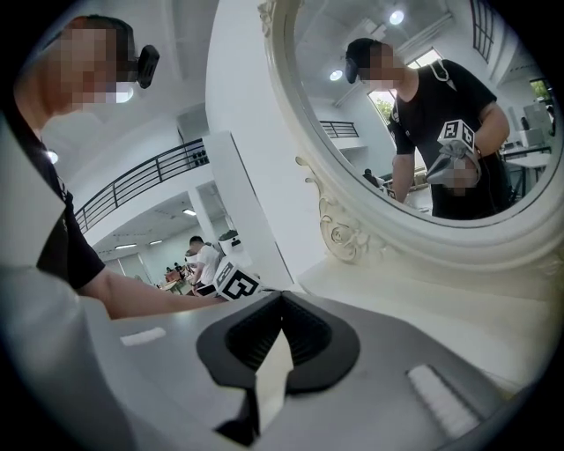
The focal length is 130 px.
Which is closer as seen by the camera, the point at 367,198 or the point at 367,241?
the point at 367,198

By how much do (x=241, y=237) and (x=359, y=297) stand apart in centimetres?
92.7

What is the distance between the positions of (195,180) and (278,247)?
113.45 inches

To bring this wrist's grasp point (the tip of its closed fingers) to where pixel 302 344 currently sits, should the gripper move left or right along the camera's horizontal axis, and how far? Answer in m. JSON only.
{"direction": "right", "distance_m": 0.022}

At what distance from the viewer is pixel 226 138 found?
1.000 metres

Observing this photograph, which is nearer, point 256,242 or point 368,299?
point 368,299

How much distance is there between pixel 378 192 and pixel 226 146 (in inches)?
47.11

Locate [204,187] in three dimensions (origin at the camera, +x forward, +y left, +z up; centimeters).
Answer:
(296.8, 193.2, 94.6)

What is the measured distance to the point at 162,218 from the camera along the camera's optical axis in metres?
3.306

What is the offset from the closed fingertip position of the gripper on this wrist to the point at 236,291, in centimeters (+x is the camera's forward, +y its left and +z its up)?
(12.2, 7.8, -7.1)

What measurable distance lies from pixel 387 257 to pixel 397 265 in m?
0.026

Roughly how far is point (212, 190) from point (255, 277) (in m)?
3.849

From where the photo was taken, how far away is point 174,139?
2849 mm

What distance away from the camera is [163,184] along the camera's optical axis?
2507 millimetres

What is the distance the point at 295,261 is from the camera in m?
0.836

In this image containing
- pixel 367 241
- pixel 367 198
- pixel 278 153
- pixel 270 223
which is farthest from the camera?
pixel 270 223

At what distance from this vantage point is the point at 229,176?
1.008m

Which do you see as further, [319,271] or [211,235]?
[211,235]

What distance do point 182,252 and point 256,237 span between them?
5782mm

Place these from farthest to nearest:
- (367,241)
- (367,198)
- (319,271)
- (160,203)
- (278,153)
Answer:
1. (160,203)
2. (278,153)
3. (319,271)
4. (367,241)
5. (367,198)

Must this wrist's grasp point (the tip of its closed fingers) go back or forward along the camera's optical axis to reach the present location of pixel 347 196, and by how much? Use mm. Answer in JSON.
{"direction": "forward", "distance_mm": 135}

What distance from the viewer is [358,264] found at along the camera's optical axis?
11.92 inches

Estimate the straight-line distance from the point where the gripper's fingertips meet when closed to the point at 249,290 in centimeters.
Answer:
15.8

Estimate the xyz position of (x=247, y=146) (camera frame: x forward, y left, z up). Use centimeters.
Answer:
(76.1, 22.0, 50.0)

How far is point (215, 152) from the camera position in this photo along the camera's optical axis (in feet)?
3.186

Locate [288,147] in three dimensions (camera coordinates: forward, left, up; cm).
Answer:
(37.1, -2.1, 23.7)

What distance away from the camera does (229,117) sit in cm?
85.4
